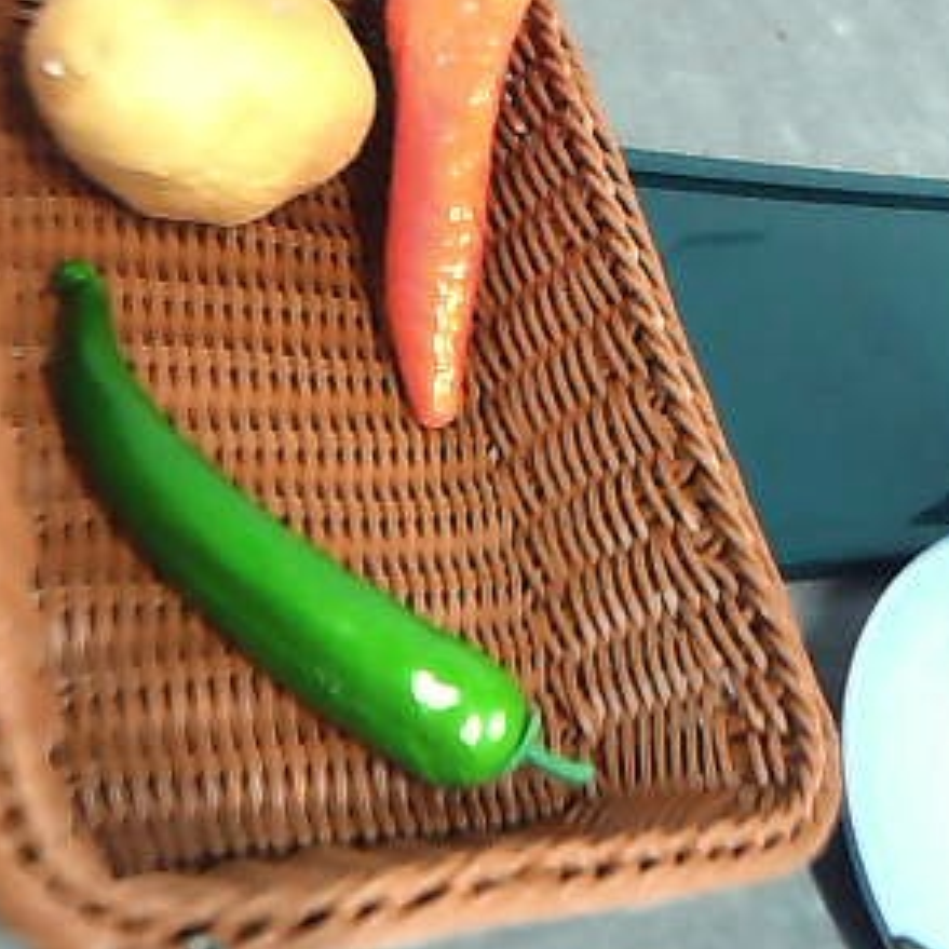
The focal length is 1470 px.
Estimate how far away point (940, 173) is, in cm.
59.7
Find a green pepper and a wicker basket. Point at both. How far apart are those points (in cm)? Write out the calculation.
Green pepper: at (406, 685), depth ≈ 31.6 cm
Wicker basket: at (147, 804), depth ≈ 31.2 cm
Gap across the image ≈ 6.0 cm
Depth gap = 31.6 - 31.2 = 0.4 cm
Distance = √(gap across the image² + depth gap²) = √(6.0² + 0.4²) = 6.0 cm
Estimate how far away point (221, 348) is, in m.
0.374
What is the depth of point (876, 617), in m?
0.439
